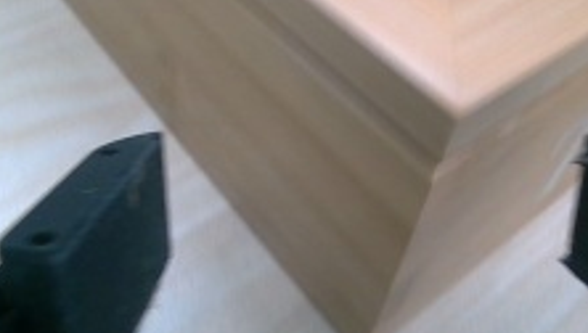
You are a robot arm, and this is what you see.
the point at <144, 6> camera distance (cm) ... 15.4
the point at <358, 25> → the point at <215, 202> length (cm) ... 9.6
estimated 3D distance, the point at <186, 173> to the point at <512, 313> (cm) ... 10.1
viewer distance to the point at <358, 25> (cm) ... 8.5
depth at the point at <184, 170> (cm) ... 17.6
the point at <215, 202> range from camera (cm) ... 17.0
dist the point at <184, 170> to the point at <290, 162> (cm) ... 6.2
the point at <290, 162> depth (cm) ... 12.3
